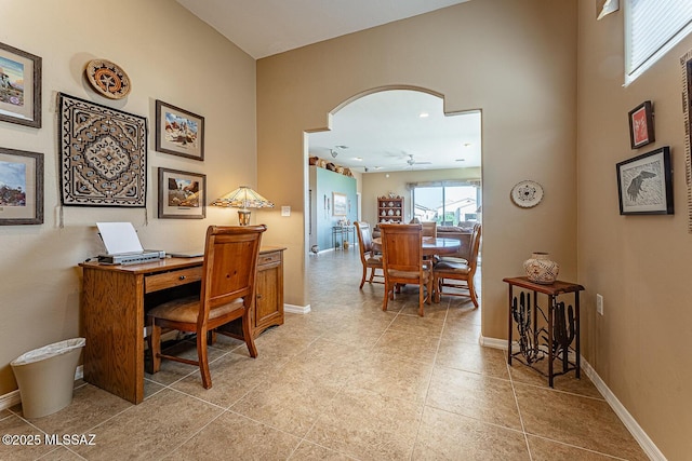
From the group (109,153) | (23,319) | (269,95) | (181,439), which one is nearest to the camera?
(181,439)

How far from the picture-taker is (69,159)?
5.94ft

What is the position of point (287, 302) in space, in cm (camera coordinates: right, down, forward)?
(-68, 84, 323)

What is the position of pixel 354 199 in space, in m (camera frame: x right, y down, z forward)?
(0.30, -1.18, 10.50)

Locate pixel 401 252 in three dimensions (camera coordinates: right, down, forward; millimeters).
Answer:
(629, 244, 3156)

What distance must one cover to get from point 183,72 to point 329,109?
1375 millimetres

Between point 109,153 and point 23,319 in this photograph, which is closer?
point 23,319

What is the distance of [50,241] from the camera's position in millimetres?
1744

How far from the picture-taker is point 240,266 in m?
1.97

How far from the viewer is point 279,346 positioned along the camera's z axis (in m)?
2.38

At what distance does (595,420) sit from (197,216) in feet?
10.5

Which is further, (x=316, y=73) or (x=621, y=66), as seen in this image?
(x=316, y=73)

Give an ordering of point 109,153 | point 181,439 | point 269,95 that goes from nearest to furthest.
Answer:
1. point 181,439
2. point 109,153
3. point 269,95

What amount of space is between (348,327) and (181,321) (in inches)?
59.5

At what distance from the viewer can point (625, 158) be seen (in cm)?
150

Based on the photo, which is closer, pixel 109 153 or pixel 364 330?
pixel 109 153

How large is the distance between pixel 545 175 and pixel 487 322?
4.16ft

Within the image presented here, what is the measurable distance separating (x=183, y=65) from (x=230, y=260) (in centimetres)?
196

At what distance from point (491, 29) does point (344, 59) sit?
1.36 m

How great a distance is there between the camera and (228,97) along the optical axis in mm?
2982

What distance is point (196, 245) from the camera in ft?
8.77

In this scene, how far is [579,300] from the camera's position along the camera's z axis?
6.32ft

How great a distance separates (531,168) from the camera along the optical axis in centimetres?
219
